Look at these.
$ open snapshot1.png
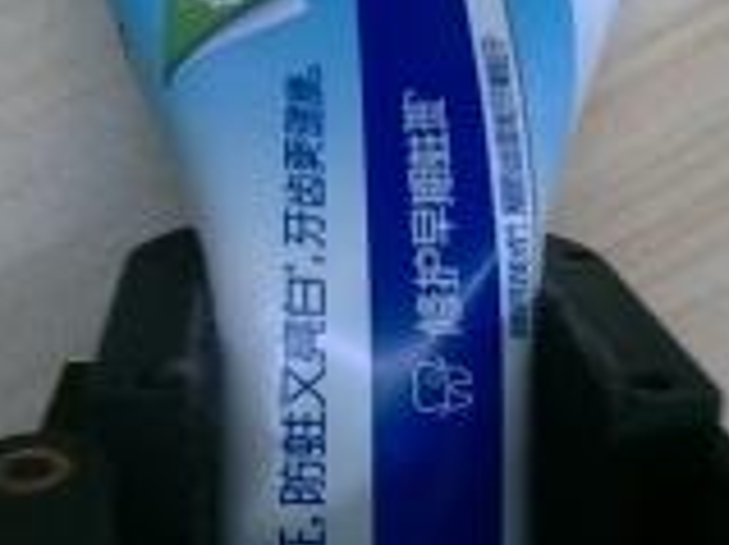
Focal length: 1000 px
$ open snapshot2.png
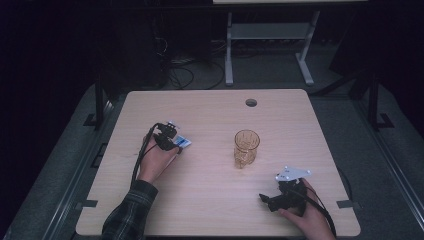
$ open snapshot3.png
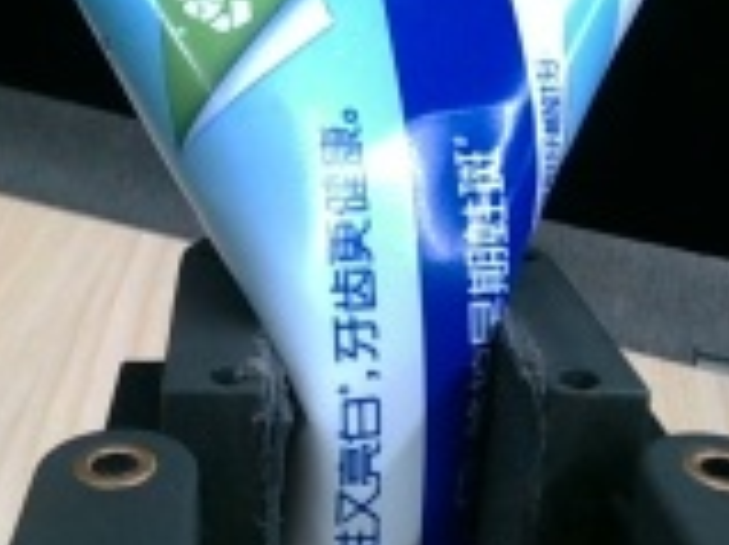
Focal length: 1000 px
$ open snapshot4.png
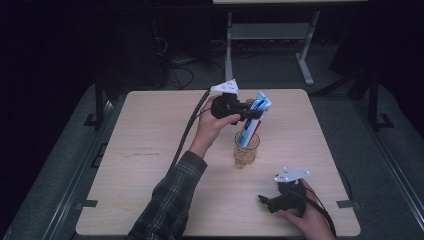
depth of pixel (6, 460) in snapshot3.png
32.8 cm.
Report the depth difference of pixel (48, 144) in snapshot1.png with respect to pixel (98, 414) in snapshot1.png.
4.4 cm behind.
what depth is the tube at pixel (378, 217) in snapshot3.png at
8.5 cm.
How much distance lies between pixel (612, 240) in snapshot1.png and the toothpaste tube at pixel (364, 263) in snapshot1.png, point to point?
Looks like 4.8 cm.
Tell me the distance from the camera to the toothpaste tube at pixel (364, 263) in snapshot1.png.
Its depth is about 8.1 cm.
